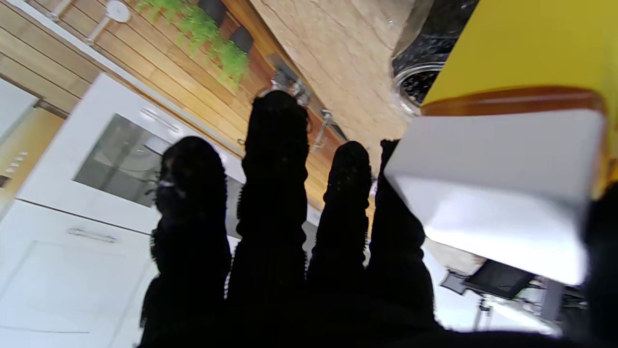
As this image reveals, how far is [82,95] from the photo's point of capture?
39.1 centimetres

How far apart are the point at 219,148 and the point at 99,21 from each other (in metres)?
0.280

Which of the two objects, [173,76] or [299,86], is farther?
[299,86]

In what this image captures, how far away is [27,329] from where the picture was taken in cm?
36.8

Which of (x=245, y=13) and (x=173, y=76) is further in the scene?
(x=245, y=13)

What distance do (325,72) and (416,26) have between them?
0.959ft

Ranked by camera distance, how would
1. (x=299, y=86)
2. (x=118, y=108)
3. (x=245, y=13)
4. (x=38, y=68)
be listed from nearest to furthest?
(x=38, y=68) → (x=118, y=108) → (x=245, y=13) → (x=299, y=86)

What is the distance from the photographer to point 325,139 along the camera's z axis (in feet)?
2.808

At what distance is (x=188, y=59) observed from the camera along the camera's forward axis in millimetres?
503

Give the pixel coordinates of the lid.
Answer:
[493,184]

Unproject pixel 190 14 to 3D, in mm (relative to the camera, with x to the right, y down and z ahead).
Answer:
(-224, -300, 497)

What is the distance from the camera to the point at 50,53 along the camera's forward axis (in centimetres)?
36.0

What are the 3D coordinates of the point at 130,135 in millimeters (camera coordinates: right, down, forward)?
(-302, -64, 443)

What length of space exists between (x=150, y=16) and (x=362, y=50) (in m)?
0.365

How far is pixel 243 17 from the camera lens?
0.584m

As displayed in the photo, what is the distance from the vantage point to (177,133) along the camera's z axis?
50.3cm

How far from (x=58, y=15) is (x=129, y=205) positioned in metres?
0.294

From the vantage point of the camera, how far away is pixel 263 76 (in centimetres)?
64.3
